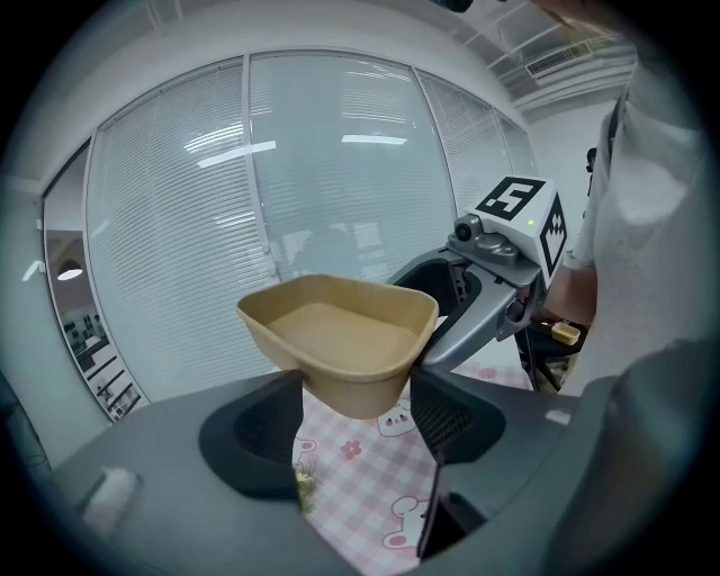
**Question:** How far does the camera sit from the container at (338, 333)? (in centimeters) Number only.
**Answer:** 15.5

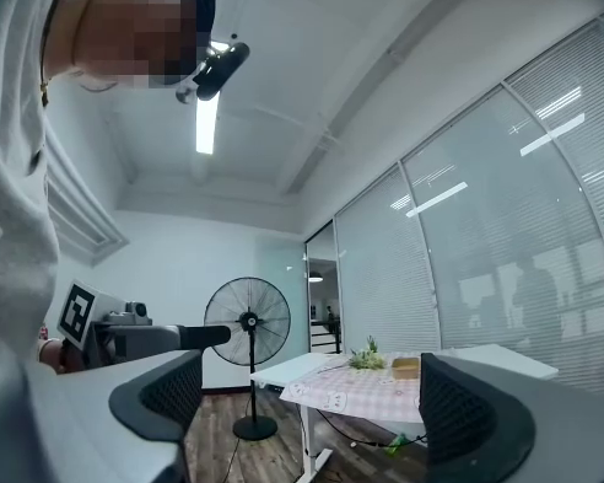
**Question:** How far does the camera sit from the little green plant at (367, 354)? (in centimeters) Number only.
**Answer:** 77.6

